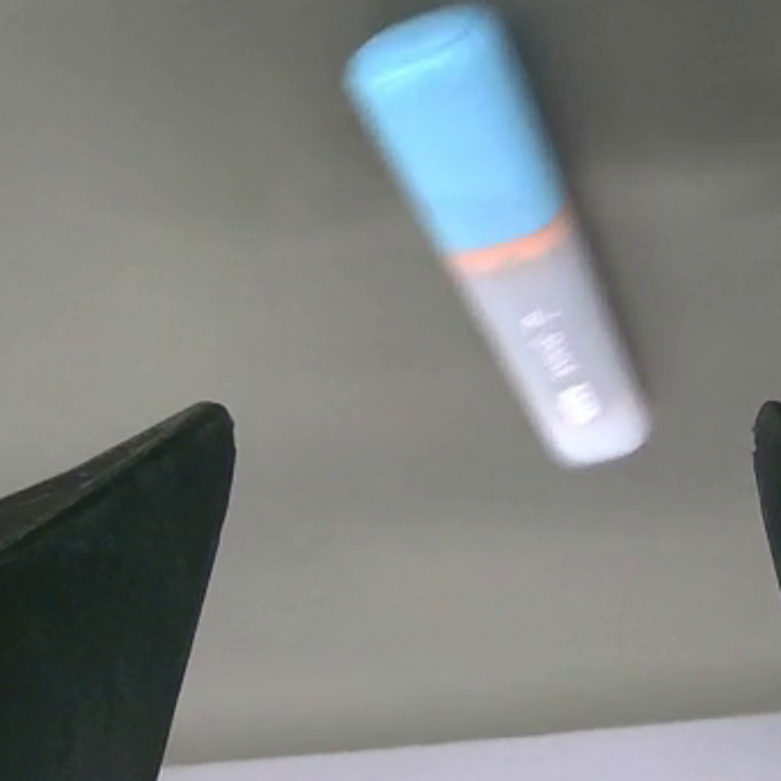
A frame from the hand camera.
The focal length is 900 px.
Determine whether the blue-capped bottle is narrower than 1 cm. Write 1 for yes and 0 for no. 0
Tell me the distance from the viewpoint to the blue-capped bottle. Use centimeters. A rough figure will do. Approximately 14 cm.
